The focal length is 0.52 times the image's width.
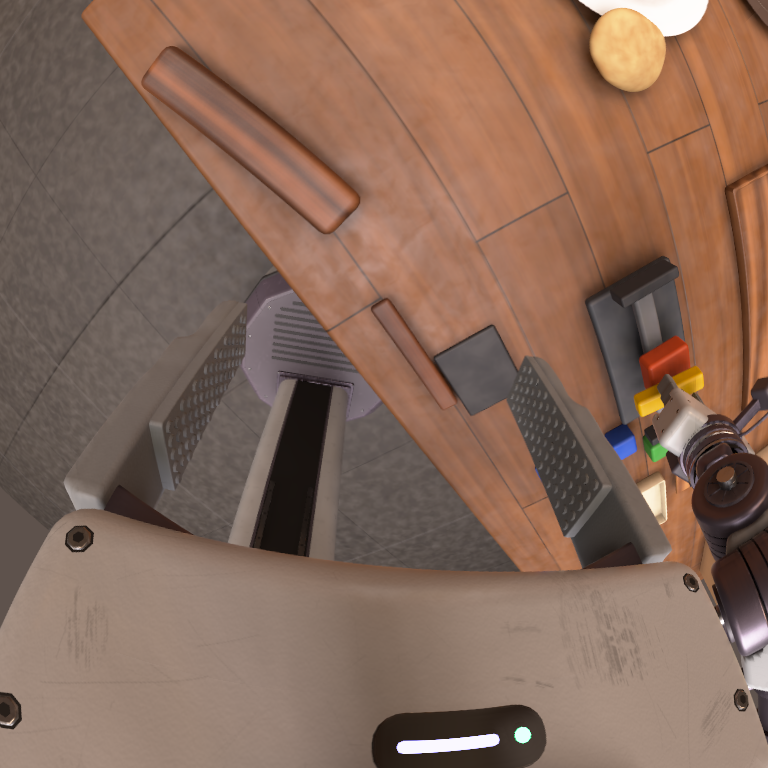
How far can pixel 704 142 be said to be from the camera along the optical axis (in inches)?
13.11

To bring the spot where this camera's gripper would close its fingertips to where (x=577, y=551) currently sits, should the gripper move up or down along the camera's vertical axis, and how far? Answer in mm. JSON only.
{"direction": "down", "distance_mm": 58}

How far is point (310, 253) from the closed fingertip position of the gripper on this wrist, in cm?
33.0

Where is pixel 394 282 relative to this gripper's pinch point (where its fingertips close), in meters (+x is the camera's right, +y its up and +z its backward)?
(0.011, 0.108, -0.309)

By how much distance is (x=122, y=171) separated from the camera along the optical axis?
98.7cm

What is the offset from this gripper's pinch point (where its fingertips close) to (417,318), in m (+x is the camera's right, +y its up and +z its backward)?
(0.040, 0.069, -0.335)

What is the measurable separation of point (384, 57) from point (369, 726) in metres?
0.47

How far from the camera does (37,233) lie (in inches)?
41.47

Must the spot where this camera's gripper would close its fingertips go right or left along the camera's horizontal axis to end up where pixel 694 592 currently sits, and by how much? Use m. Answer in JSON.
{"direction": "right", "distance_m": 0.053}

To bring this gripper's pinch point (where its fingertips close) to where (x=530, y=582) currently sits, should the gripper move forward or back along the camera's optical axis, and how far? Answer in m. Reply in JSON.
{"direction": "back", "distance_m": 0.098}

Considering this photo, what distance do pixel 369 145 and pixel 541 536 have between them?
0.77 metres

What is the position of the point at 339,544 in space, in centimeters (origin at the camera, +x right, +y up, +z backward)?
(-24.0, -86.7, -201.7)

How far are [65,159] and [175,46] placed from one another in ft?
3.87

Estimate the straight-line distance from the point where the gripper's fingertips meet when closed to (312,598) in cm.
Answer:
11.2

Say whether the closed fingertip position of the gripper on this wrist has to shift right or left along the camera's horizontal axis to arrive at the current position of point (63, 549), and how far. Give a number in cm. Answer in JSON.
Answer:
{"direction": "left", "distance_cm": 4.0}

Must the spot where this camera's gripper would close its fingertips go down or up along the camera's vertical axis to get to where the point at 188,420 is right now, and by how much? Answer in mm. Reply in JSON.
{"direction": "down", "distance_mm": 20}

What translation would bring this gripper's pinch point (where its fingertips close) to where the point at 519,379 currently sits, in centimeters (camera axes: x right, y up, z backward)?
(5.1, -0.9, -0.1)

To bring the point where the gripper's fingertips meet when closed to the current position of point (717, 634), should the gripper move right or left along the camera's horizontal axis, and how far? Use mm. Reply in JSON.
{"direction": "right", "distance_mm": 54}

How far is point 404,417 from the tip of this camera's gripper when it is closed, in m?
0.42

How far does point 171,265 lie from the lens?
3.885 ft
